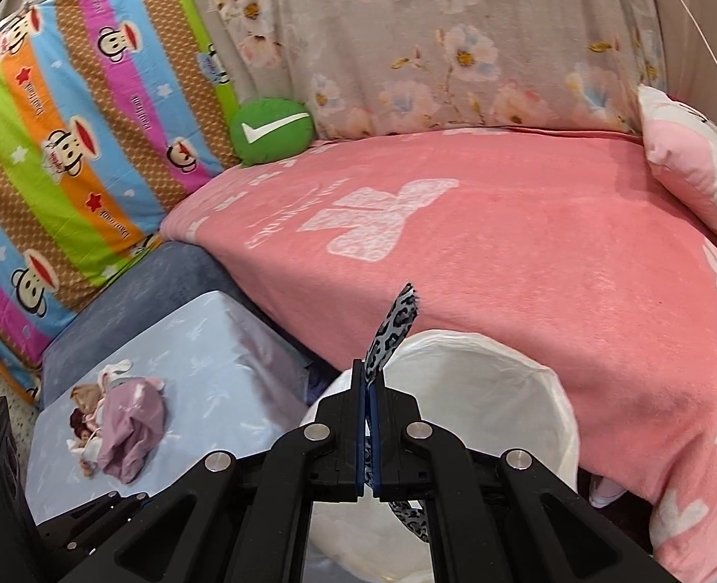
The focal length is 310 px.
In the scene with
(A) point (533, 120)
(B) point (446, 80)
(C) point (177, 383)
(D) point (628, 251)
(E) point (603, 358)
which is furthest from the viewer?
(B) point (446, 80)

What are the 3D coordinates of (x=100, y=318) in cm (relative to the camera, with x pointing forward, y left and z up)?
(71.4, 78.0, -7.8)

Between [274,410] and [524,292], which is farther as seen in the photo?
[274,410]

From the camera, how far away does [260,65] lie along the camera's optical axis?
3.258 ft

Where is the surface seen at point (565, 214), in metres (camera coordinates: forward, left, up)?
(0.377, -0.298, 0.113)

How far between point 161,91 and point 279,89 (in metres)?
0.50

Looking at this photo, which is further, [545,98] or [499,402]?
[545,98]

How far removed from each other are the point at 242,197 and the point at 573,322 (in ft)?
2.89

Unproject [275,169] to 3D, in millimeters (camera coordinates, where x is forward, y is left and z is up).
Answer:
(1002, 286, 418)

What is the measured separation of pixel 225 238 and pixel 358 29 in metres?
0.75

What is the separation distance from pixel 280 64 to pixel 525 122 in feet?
3.05

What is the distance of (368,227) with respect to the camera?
49.6cm

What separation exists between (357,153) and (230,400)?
0.74 metres

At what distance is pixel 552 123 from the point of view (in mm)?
630

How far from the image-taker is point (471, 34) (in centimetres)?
57.1

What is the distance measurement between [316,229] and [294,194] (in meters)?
0.27

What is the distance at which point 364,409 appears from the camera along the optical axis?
0.09 meters

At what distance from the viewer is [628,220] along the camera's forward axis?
32.1cm

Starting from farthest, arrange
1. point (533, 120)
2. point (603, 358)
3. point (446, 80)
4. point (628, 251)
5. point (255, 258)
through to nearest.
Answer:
point (446, 80), point (533, 120), point (255, 258), point (628, 251), point (603, 358)

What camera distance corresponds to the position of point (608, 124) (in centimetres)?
51.6

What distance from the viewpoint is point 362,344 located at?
469 millimetres

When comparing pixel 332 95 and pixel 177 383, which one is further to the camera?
pixel 332 95

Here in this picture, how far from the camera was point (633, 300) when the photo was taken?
0.789 ft
